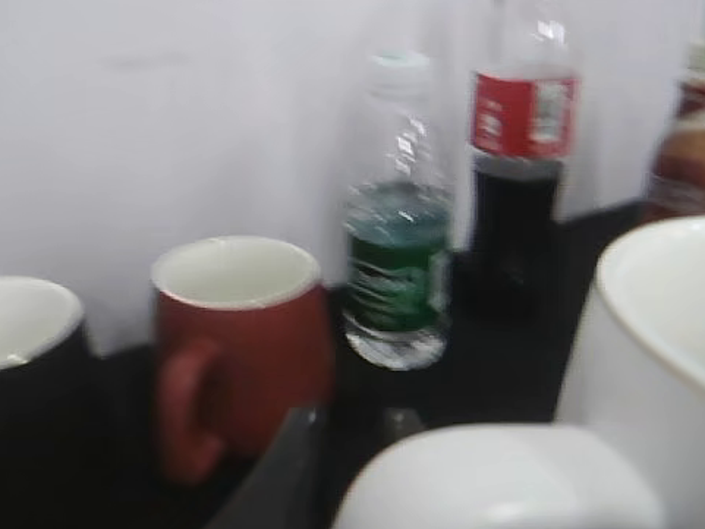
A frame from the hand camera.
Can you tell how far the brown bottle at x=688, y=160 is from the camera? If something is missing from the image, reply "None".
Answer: The z-distance from the camera to the brown bottle at x=688, y=160 is 48 cm.
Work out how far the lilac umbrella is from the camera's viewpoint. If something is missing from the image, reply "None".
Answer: None
